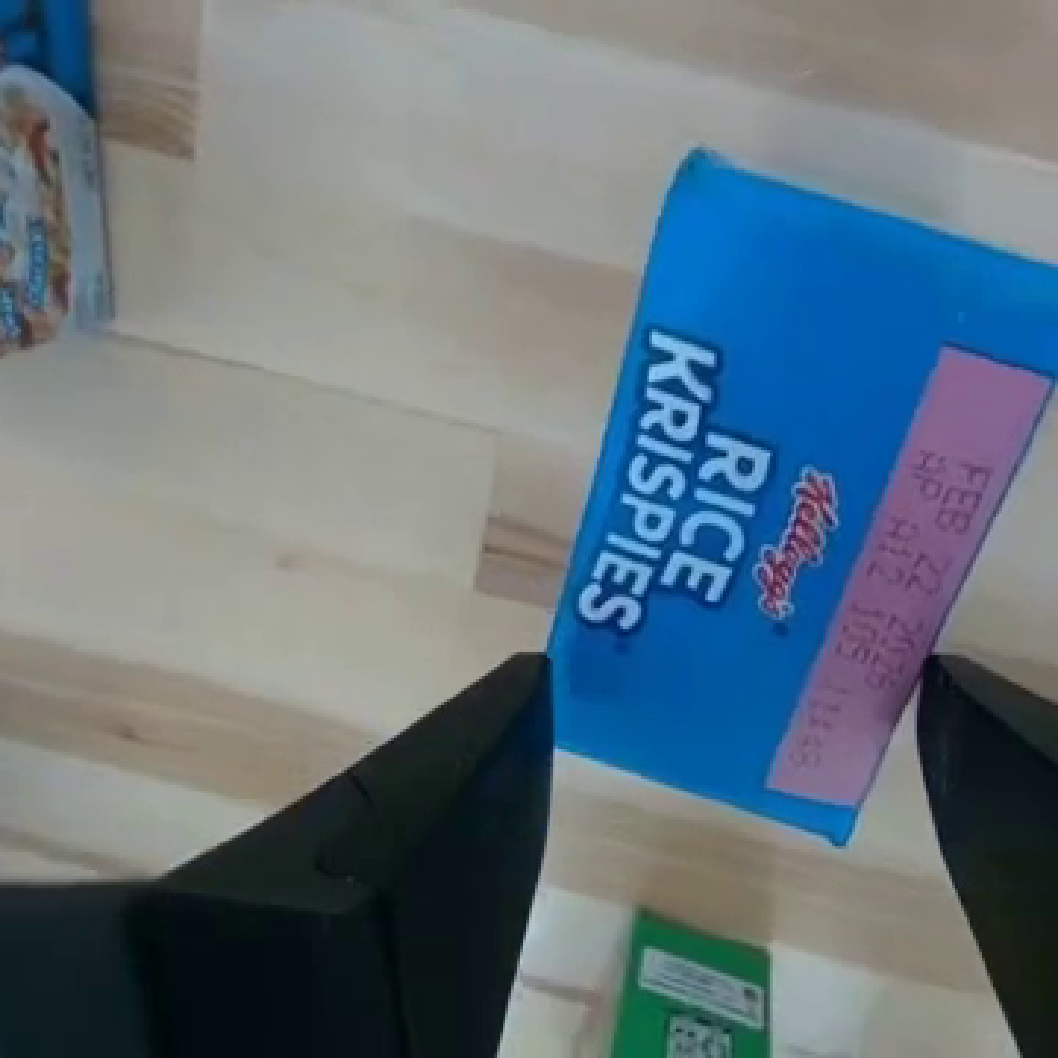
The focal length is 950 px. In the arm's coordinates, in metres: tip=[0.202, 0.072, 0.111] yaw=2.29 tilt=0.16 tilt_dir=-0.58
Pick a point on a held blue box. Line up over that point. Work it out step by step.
Held blue box: at (818, 559)
Where the gripper would land: (745, 696)
Error right in the image ≈ 0.007 m
Error up in the image ≈ 0.017 m
Image right, in the arm's axes = (cos(yaw), sin(yaw)) = (cos(2.29), sin(2.29)) = (-0.659, 0.752)
Image up, in the arm's axes = (-sin(yaw), cos(yaw)) = (-0.752, -0.659)
Move = error right · image right + error up · image up = 0.007 · (-0.659, 0.752) + 0.017 · (-0.752, -0.659) = (-0.017, -0.006) m
Target = tip + move = (0.202, 0.072) + (-0.017, -0.006) = (0.185, 0.066) m
Distance to move = √((-0.017)² + (-0.006)²) = 0.018 m
Lined up already (within 0.02 m)? 0.018 < 0.02, so yes
